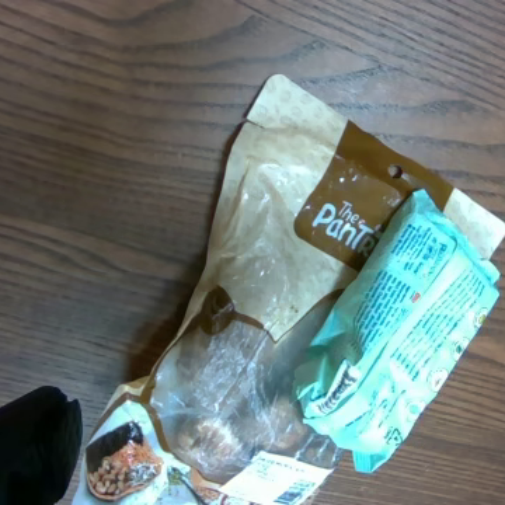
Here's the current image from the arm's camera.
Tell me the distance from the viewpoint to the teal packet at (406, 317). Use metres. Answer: 0.215 metres or so.
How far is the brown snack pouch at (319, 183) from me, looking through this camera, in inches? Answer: It's roughly 8.4 inches from the lens.
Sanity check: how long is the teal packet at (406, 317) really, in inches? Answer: Somewhere around 4.6 inches.
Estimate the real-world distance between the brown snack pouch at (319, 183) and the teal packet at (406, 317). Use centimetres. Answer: About 7.5 centimetres apart.
